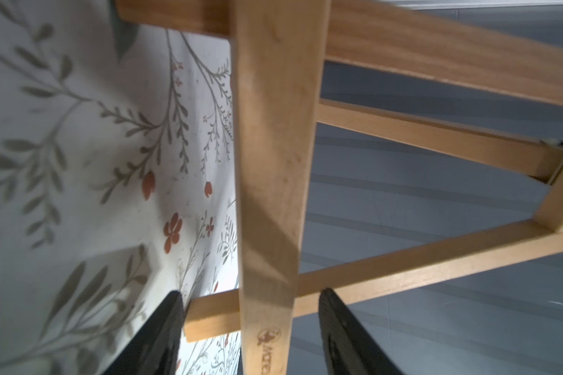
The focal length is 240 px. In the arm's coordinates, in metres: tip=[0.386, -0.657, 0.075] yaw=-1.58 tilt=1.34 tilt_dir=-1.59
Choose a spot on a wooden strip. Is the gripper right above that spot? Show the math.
Wooden strip: pixel (414, 267)
Spot straight below the gripper: (249, 301)
Error right in the image ~ 0.045 m
Error up in the image ~ -0.013 m, ignoring height (the point only appears above the landing spot because of the viewpoint)
Image right, in the arm's axes = (cos(yaw), sin(yaw)) = (cos(-1.58), sin(-1.58)) = (-0.009, -1.000)
Image up, in the arm's axes = (-sin(yaw), cos(yaw)) = (1.000, -0.009)
Move = error right * image right + error up * image up = 0.045 * (-0.009, -1.000) + (-0.013) * (1.000, -0.009) = (-0.013, -0.045) m
Target = tip + move = (0.386, -0.657) + (-0.013, -0.045) = (0.373, -0.702) m
Distance to move = sqrt((-0.013)**2 + (-0.045)**2) = 0.047 m
Lined up (within 0.02 m)? 0.047 >= 0.02, so no
